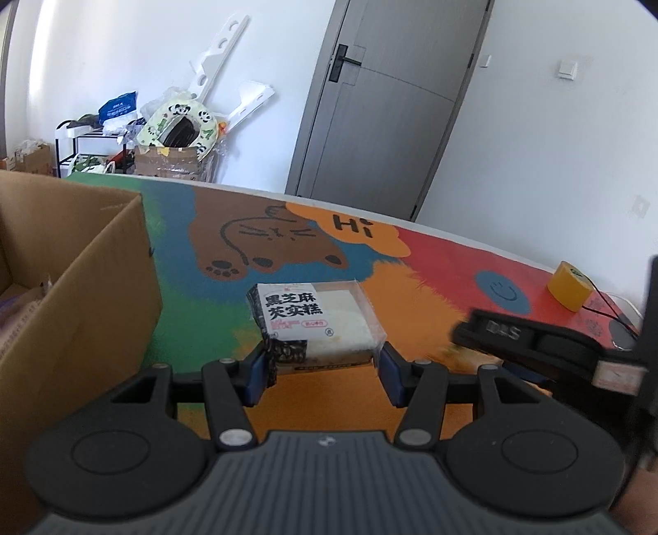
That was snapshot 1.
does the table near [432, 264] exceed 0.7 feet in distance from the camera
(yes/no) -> yes
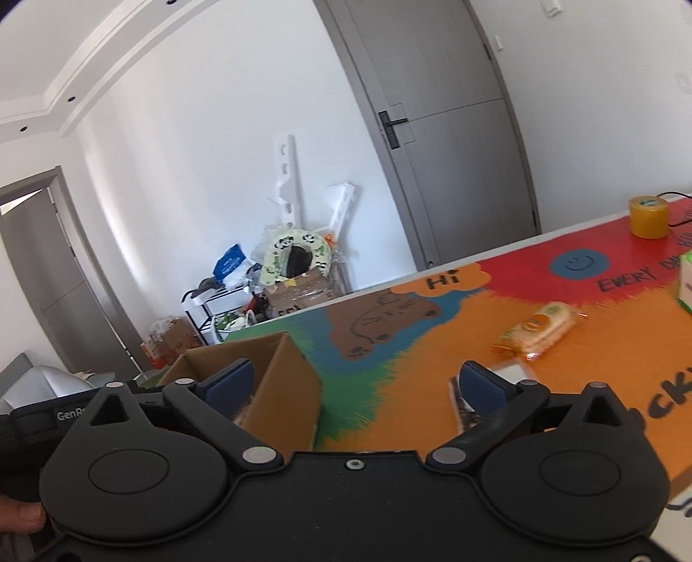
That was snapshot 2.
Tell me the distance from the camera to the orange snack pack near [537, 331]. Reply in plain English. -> From the viewpoint of this photo, the orange snack pack near [537, 331] is 0.9 feet away.
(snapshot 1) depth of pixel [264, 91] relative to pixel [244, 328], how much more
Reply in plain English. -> The front-to-back separation from pixel [244, 328] back to pixel [264, 91] is 3.8 feet.
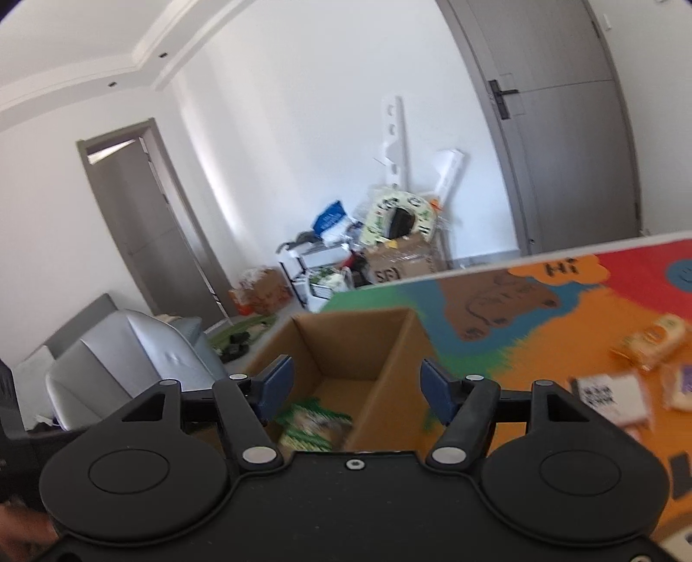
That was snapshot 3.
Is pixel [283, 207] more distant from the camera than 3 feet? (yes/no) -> yes
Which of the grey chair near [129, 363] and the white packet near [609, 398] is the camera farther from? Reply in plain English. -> Given the grey chair near [129, 363] and the white packet near [609, 398], the farther one from the lens is the grey chair.
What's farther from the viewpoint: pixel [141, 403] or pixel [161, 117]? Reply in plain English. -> Checking pixel [141, 403] against pixel [161, 117], the farther from the camera turns out to be pixel [161, 117].
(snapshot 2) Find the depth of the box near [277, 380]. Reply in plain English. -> The depth of the box near [277, 380] is 0.9 feet.
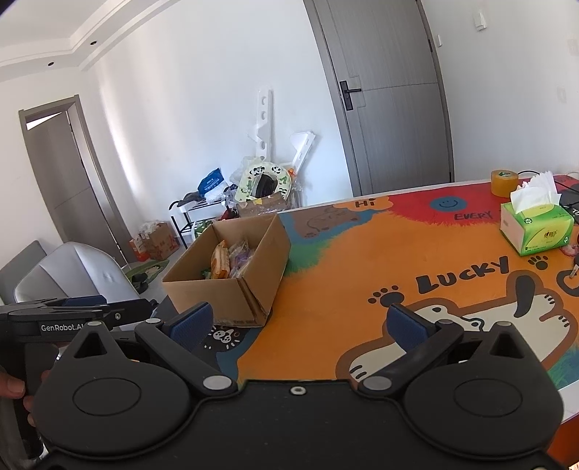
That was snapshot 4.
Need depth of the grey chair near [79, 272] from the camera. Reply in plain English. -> The image puts the grey chair near [79, 272] at a depth of 2.6 feet.
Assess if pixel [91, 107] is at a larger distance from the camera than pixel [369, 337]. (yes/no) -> yes
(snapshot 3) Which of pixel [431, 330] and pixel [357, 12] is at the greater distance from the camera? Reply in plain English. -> Seen from the camera, of pixel [431, 330] and pixel [357, 12] the further one is pixel [357, 12].
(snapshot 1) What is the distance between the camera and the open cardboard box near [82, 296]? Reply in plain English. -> The image puts the open cardboard box near [82, 296] at a depth of 0.3 feet.
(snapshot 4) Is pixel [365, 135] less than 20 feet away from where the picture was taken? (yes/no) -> yes
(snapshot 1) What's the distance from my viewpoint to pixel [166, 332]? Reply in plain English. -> Seen from the camera, pixel [166, 332] lies at a depth of 0.6 feet.
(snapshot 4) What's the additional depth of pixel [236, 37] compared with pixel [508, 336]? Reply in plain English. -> Measured from the camera, pixel [236, 37] sits behind pixel [508, 336] by 5.3 feet.
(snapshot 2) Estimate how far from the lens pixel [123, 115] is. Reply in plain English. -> Pixel [123, 115] appears at a camera distance of 5.6 feet.
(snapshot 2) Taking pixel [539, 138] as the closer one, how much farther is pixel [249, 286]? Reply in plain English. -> The front-to-back separation from pixel [539, 138] back to pixel [249, 286] is 1.4 feet.
